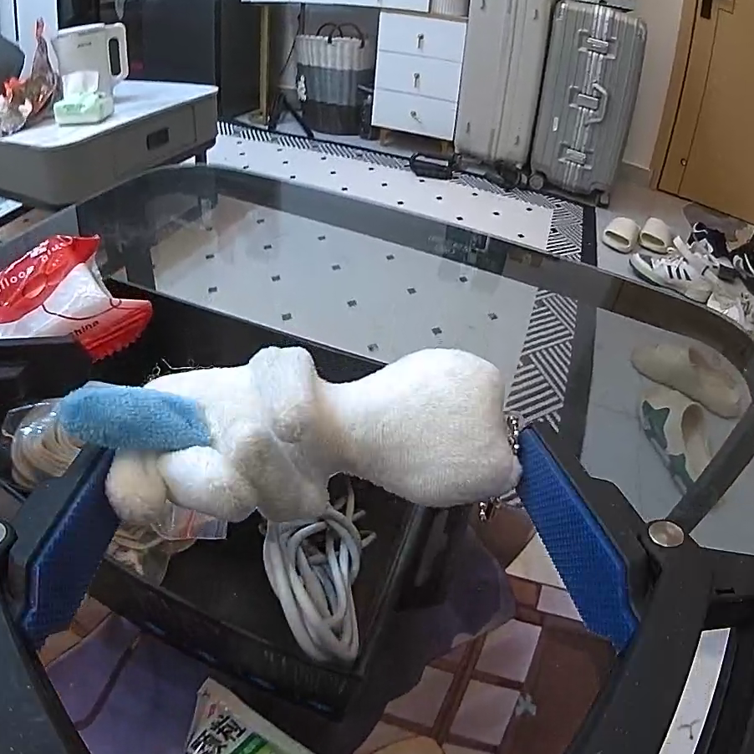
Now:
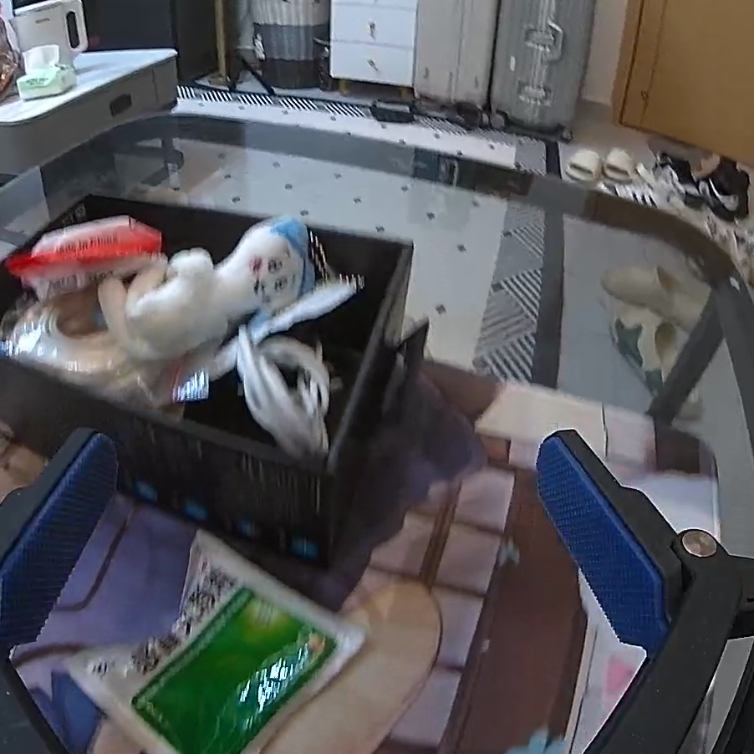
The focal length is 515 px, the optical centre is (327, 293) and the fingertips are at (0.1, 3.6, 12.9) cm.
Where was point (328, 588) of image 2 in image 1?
[340, 735]
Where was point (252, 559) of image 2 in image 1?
[262, 710]
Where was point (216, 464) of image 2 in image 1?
[234, 642]
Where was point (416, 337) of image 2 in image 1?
[452, 511]
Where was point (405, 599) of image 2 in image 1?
[415, 752]
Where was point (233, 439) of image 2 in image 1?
[255, 629]
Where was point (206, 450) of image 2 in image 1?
[224, 631]
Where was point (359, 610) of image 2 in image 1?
out of view
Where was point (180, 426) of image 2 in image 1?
[197, 607]
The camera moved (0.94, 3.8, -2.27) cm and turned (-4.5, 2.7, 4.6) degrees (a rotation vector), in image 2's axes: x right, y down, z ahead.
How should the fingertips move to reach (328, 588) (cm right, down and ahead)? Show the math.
Match in image 1: (340, 735)
Lens distortion: too large to triangulate
Depth ≈ 16.8 cm
Right of the camera ≈ 0.0 cm
Down from the camera ≈ 10.9 cm
From the fingertips = (right, down, depth) - fingertips = (0.0, 10.9, 16.8) - (0.1, 3.6, 12.9) = (-0.1, 7.3, 3.9) cm
Between the fingers? no
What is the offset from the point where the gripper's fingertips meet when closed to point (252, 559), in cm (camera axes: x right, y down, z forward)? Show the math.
Match in image 1: (262, 710)
Lens distortion: too large to triangulate
Depth ≈ 17.6 cm
Right of the camera ≈ -2.9 cm
Down from the camera ≈ 10.2 cm
From the fingertips = (right, down, depth) - fingertips = (-2.9, 10.2, 17.6) - (0.1, 3.6, 12.9) = (-3.0, 6.6, 4.7) cm
Between the fingers? no
